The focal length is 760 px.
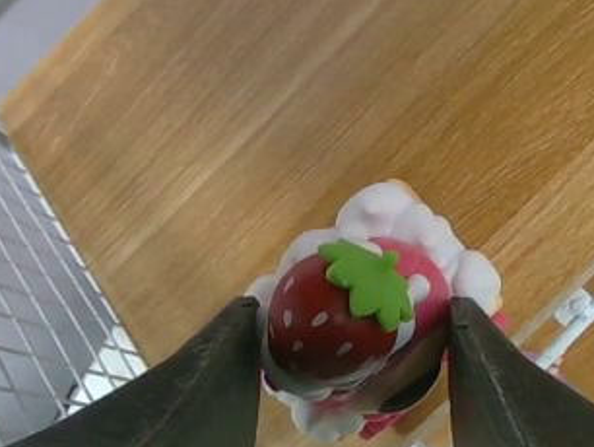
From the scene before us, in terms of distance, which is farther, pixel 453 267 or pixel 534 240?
pixel 534 240

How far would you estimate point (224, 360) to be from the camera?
11.4 centimetres

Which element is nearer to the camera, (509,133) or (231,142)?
(509,133)

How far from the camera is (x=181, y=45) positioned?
25.3 centimetres

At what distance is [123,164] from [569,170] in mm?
139

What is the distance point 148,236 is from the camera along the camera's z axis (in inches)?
9.21

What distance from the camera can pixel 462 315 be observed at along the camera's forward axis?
0.130m

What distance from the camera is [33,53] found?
454 mm

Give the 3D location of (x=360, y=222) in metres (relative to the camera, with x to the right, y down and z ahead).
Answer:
(0.013, 0.000, 0.153)

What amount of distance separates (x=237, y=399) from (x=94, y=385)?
1.453 feet

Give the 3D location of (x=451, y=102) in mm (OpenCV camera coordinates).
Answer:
(41, -33, 201)

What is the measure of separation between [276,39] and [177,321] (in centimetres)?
8.9

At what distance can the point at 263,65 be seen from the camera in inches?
9.24

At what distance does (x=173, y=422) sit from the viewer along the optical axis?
0.295ft

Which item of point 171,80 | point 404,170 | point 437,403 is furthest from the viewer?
point 171,80

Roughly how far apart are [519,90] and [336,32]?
60 millimetres

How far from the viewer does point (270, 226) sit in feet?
0.706

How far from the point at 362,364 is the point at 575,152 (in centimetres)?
8.5

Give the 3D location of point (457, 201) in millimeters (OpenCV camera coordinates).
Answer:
(41, -6, 191)

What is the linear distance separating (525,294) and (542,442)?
103 millimetres

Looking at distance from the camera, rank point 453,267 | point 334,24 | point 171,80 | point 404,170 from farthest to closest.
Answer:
1. point 171,80
2. point 334,24
3. point 404,170
4. point 453,267

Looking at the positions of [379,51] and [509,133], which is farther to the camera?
[379,51]

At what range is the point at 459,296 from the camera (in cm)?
14.5
